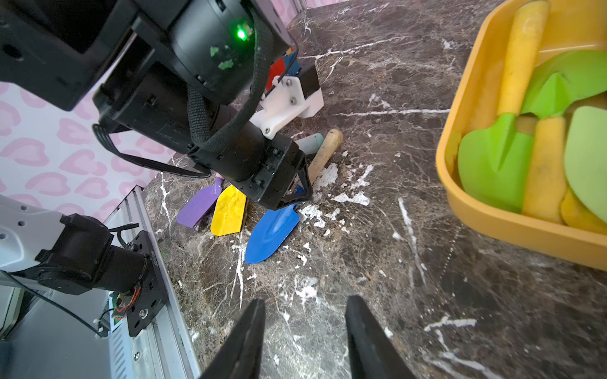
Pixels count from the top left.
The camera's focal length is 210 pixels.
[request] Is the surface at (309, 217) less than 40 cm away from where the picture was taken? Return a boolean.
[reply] True
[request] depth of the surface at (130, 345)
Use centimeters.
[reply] 31.8 cm from the camera.
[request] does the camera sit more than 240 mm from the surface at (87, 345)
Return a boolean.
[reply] True
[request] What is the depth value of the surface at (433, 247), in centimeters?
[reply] Looks like 20.2 cm.
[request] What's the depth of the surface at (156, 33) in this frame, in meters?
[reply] It's roughly 0.108 m from the lens.
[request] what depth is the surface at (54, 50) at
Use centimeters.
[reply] The camera is 9.3 cm from the surface at (54, 50).
